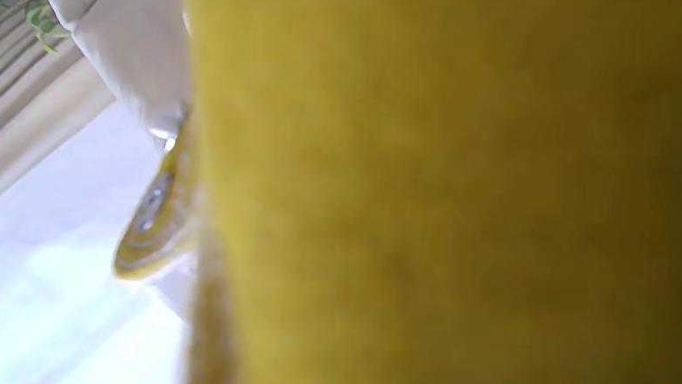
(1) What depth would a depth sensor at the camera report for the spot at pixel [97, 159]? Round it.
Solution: About 62 cm.
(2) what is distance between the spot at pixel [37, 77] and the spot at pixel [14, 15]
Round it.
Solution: About 13 cm.
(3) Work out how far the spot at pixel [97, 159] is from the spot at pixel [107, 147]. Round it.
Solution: About 2 cm.
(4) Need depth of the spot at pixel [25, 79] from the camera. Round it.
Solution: About 68 cm.
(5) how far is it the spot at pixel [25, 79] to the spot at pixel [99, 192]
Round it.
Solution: About 20 cm.
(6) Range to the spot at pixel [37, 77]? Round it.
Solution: About 67 cm.
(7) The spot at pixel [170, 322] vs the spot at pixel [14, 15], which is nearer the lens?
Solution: The spot at pixel [170, 322].
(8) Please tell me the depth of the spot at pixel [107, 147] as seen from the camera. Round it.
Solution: About 62 cm.
